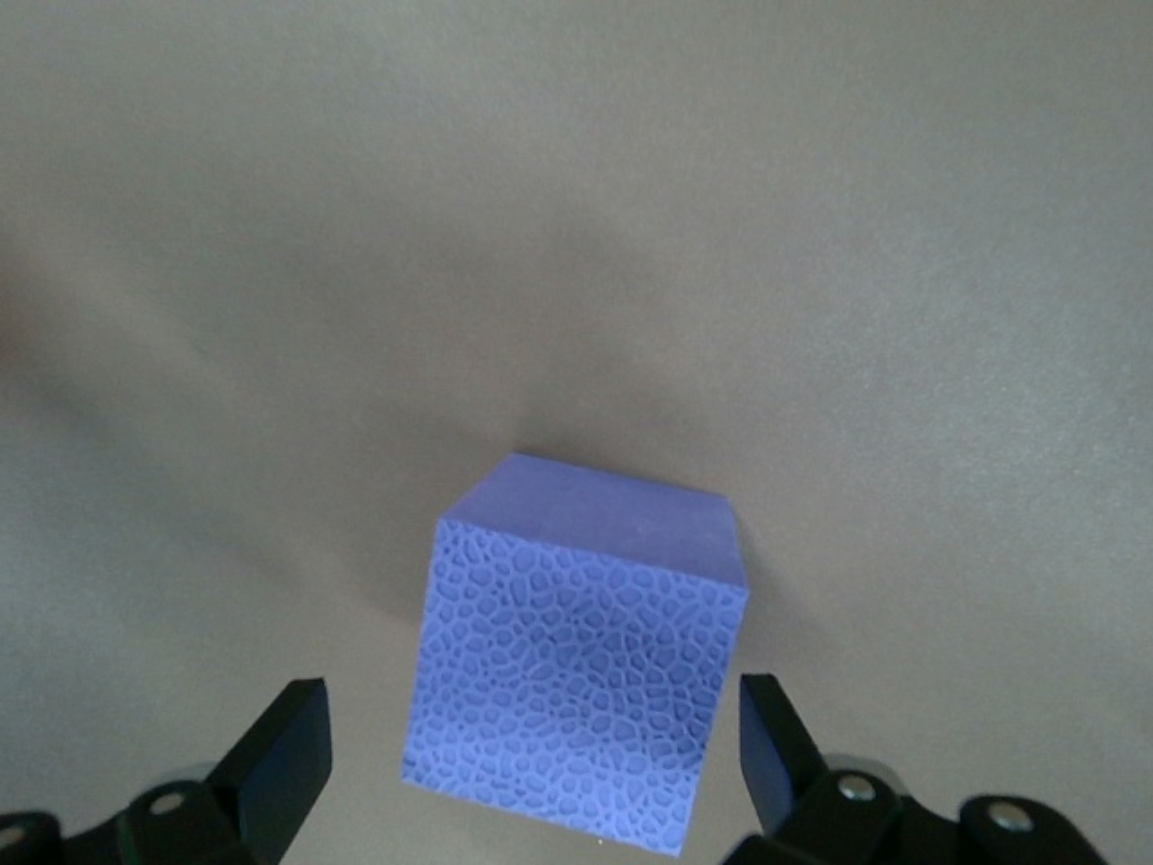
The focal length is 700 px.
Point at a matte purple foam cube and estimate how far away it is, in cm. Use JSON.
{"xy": [586, 599], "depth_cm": 13.0}
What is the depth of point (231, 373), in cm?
19.8
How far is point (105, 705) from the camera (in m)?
0.226
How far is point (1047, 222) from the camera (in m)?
0.163
